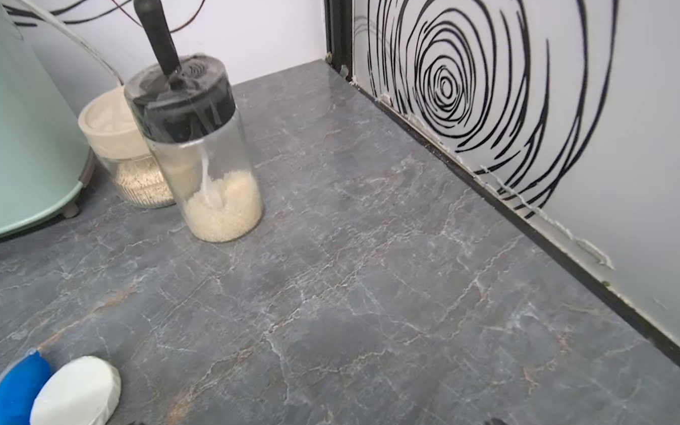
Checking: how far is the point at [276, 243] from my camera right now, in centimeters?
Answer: 25.9
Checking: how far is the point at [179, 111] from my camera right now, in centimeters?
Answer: 19.3
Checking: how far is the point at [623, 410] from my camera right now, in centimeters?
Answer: 17.1
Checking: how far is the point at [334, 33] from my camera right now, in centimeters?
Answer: 50.4
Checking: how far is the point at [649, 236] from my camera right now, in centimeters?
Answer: 23.3
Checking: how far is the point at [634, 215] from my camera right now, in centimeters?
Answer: 23.9
